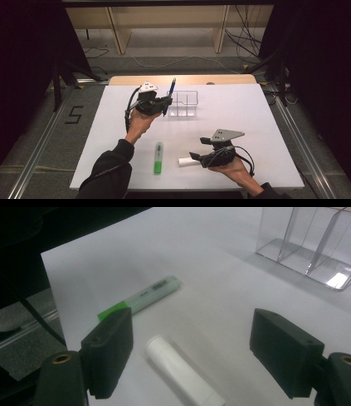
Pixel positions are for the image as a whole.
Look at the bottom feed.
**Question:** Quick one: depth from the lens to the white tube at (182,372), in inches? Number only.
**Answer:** 6

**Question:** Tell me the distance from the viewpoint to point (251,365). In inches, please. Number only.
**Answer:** 7

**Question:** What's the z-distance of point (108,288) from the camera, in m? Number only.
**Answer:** 0.29

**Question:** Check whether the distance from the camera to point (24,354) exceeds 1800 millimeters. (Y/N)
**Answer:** N

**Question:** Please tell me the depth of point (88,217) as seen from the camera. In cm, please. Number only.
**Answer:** 94

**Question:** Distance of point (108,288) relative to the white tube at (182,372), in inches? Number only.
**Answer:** 8

